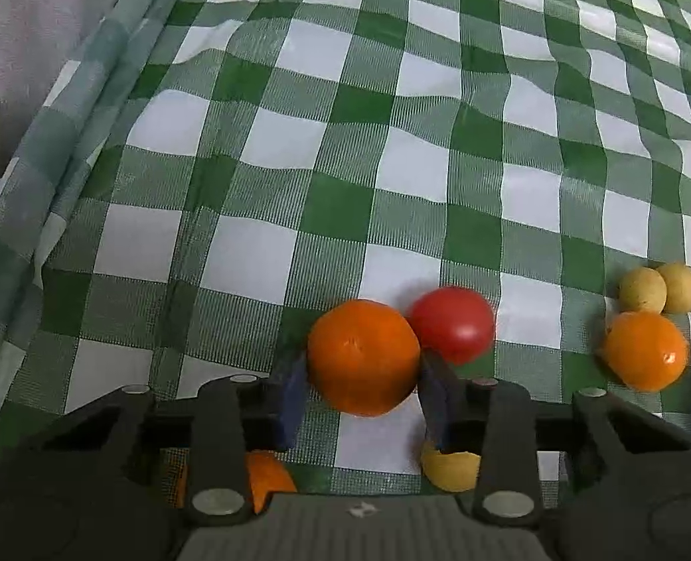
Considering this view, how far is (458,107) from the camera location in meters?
0.234

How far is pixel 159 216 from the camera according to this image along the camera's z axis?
7.54 inches

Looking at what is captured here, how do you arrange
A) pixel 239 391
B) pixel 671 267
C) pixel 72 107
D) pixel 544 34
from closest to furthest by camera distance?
pixel 239 391 < pixel 72 107 < pixel 671 267 < pixel 544 34

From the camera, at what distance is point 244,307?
0.607 feet

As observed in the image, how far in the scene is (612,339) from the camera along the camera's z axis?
19.5cm

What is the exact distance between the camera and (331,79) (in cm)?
22.8

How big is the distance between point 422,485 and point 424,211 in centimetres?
11.4

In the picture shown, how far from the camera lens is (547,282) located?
0.698ft

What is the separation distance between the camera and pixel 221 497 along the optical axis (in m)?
0.064

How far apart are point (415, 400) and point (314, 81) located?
15.4 cm

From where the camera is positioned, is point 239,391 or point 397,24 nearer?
point 239,391

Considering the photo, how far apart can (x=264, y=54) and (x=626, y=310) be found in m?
0.218

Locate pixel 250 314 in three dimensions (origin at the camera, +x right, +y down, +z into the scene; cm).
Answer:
(-3.6, 1.3, 18.5)

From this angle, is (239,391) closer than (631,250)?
Yes

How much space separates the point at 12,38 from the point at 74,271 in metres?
0.098

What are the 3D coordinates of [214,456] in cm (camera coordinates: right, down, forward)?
(-2.1, 2.8, 7.4)

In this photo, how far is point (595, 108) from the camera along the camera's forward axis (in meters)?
0.253

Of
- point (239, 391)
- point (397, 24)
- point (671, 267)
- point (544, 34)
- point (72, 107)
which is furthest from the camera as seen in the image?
point (544, 34)

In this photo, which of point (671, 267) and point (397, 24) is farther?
point (397, 24)

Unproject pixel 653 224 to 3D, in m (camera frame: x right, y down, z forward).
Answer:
(0.170, -0.028, 0.233)

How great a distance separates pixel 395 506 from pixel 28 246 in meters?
0.172

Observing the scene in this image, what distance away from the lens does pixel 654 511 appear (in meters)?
0.053

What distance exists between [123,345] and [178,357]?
0.023m
